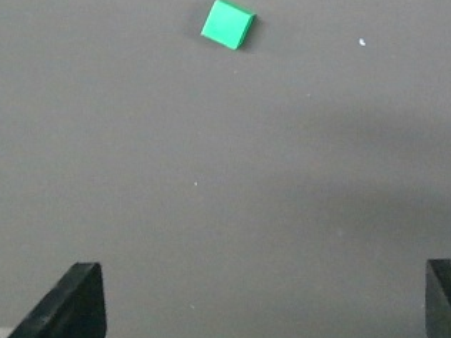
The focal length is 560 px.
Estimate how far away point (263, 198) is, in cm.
57.9
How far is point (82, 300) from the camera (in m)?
0.14
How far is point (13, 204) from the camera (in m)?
0.59
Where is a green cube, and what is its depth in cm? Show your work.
Location: (227, 23)
Opposite edges: (207, 14), (247, 33)
Apparent size = √((247 - 207)² + (33 - 14)²) = 44 px
True size ≈ 4.2 cm
Distance from the camera = focal length × true size / apparent size = 560 × 4.2 / 44 = 53.5 cm
